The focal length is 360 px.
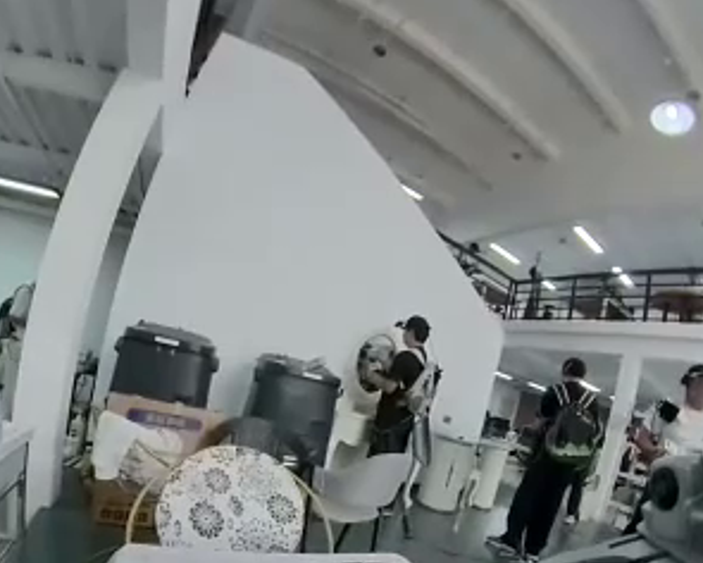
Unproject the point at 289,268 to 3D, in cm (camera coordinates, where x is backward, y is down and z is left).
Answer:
(-283.6, -11.0, 47.7)

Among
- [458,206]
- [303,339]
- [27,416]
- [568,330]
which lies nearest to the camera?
[27,416]

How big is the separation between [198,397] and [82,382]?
2194mm

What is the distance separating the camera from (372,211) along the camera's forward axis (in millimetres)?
3290

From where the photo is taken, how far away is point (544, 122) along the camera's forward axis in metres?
5.835

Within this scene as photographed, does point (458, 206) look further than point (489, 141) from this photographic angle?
Yes

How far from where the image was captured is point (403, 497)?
105.74 inches

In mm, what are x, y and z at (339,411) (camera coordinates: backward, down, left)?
(-2694, 1010, 96)

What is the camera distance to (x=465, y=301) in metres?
3.762

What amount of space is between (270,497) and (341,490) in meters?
0.543

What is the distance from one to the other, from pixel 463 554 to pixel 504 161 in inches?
270.65

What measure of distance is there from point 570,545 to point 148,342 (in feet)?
12.443

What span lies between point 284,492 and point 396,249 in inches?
107.17

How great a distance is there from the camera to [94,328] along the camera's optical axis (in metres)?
3.933

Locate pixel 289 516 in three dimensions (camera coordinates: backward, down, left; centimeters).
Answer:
(-81.5, 61.9, 17.3)

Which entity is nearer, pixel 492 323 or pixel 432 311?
pixel 432 311

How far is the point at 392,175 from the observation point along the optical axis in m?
3.454

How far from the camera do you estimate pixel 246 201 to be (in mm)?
2756

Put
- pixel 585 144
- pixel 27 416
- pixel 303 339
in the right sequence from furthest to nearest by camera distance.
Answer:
pixel 585 144
pixel 303 339
pixel 27 416

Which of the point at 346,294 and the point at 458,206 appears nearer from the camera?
the point at 346,294

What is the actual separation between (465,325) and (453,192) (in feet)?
17.288

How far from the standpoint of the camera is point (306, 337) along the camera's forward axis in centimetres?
281.5

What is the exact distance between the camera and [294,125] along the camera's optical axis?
3.038m
